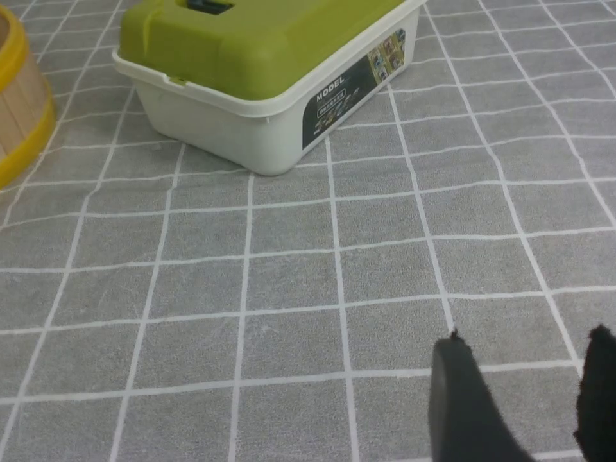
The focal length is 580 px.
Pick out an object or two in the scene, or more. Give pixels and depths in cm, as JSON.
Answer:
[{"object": "grey checked cloth", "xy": [287, 269], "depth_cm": 31.5}]

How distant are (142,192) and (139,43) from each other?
92 millimetres

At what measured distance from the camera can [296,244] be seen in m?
0.329

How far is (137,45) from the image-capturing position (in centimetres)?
36.2

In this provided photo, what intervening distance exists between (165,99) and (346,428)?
0.245m

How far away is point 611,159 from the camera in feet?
1.193

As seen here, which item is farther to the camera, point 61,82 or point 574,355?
point 61,82

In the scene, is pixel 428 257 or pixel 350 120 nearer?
pixel 428 257

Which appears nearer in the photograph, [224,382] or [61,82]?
[224,382]

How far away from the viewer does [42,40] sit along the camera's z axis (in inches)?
23.24

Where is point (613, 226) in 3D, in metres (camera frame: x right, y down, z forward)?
(0.164, -0.003, 0.318)

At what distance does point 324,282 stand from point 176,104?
0.161 meters

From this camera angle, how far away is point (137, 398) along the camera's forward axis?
0.864 ft

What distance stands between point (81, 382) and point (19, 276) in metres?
0.095

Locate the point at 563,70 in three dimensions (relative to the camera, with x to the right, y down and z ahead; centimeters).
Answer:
(19.4, -12.2, 45.1)

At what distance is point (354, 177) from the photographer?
37.0cm

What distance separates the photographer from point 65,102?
487mm

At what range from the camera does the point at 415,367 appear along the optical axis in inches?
10.28
